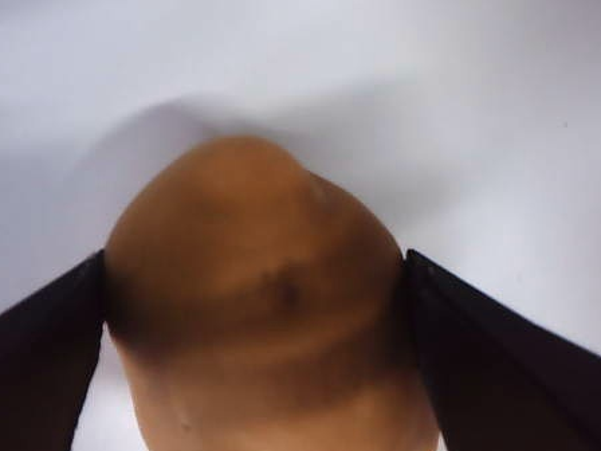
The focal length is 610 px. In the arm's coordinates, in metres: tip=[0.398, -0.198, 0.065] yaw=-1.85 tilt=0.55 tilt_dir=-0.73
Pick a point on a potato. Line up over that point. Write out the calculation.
Potato: pixel (266, 298)
Where the gripper would land: (255, 273)
Offset right in the image ≈ -0.003 m
Offset up in the image ≈ -0.003 m
Image right, in the arm's axes = (cos(yaw), sin(yaw)) = (cos(-1.85), sin(-1.85)) = (-0.276, -0.961)
Image up, in the arm's axes = (-sin(yaw), cos(yaw)) = (0.961, -0.276)
Move = offset right · image right + offset up · image up = -0.003 · (-0.276, -0.961) + (-0.003) · (0.961, -0.276) = (-0.002, 0.004) m
New position = tip + move = (0.398, -0.198) + (-0.002, 0.004) = (0.396, -0.194) m
Distance to move = √((-0.002)² + 0.004²) = 0.004 m
Lined up before the move (within 0.02 m)? 0.004 < 0.02, so yes
